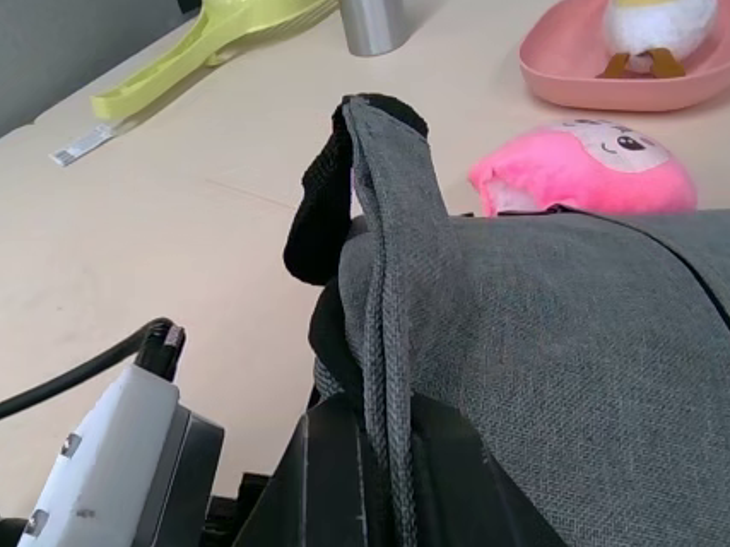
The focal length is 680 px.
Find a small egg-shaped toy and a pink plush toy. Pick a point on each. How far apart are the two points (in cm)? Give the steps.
Small egg-shaped toy: at (657, 9), depth ≈ 43.1 cm
Pink plush toy: at (587, 166), depth ≈ 32.5 cm
Gap across the image ≈ 16.0 cm
Depth gap = 43.1 − 32.5 = 10.6 cm
Total distance = √(gap across the image² + depth gap²) = √(16.0² + 10.6²) = 19.2 cm
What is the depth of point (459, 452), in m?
0.074
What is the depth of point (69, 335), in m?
0.403
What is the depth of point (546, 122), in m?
0.430
